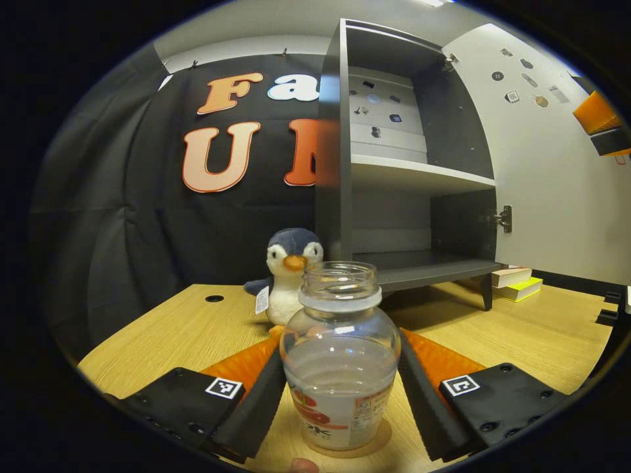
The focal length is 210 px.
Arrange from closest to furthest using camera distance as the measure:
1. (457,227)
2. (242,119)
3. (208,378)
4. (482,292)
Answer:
(208,378) → (482,292) → (457,227) → (242,119)

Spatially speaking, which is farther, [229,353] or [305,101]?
[305,101]

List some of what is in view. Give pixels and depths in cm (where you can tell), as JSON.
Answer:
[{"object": "bottle", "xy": [342, 358], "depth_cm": 8.3}, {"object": "fuzzy grey-and-white penguin plush", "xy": [287, 272], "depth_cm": 35.6}, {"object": "thin round wooden coaster", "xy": [374, 445]}, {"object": "dark grey boxy cabinet", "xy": [404, 165], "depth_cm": 27.9}]

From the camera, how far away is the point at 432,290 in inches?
21.78

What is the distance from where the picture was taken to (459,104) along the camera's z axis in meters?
0.37

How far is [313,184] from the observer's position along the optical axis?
714 millimetres

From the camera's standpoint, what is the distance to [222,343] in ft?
1.08

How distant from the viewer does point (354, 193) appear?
21.17 inches

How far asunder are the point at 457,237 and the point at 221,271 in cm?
78.9

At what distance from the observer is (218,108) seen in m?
0.67

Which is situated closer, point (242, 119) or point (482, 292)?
point (482, 292)

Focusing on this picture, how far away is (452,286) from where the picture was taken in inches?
21.75

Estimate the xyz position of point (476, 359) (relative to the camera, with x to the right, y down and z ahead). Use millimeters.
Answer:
(247, 223, 203)

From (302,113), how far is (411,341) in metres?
0.88

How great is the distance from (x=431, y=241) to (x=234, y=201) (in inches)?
26.60

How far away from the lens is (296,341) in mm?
95

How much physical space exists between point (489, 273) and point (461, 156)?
34.7 cm

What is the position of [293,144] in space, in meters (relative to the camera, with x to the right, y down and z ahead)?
(-0.088, -0.381, 0.705)
